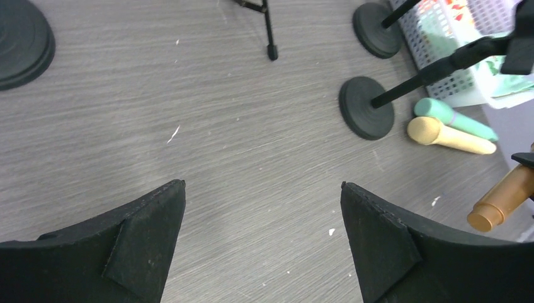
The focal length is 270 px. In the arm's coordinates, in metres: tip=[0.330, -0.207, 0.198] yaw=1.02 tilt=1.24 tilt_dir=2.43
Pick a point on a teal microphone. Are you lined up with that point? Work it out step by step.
Teal microphone: pixel (431, 107)
Where the gripper would land if lowered vertically: (198, 216)
Error right in the image ≈ 0.375 m
Error up in the image ≈ 0.196 m
Image right, in the arm's axes = (cos(yaw), sin(yaw)) = (cos(1.02), sin(1.02)) = (0.523, 0.852)
Image up, in the arm's axes = (-sin(yaw), cos(yaw)) = (-0.852, 0.523)
Move = error right × image right + error up × image up = 0.375 × (0.523, 0.852) + 0.196 × (-0.852, 0.523) = (0.029, 0.422) m
Target = tip + move = (0.330, -0.207) + (0.029, 0.422) = (0.359, 0.215) m
Distance to move = √(0.029² + 0.422²) = 0.423 m
Lined up (within 0.02 m)? 0.423 ≥ 0.02, so no
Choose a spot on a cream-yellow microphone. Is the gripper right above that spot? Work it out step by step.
Cream-yellow microphone: pixel (429, 132)
Where the gripper would land if lowered vertically: (198, 216)
Error right in the image ≈ 0.362 m
Error up in the image ≈ 0.148 m
Image right, in the arm's axes = (cos(yaw), sin(yaw)) = (cos(1.02), sin(1.02)) = (0.523, 0.852)
Image up, in the arm's axes = (-sin(yaw), cos(yaw)) = (-0.852, 0.523)
Move = error right × image right + error up × image up = 0.362 × (0.523, 0.852) + 0.148 × (-0.852, 0.523) = (0.063, 0.386) m
Target = tip + move = (0.330, -0.207) + (0.063, 0.386) = (0.393, 0.179) m
Distance to move = √(0.063² + 0.386²) = 0.391 m
Lined up (within 0.02 m)? 0.391 ≥ 0.02, so no
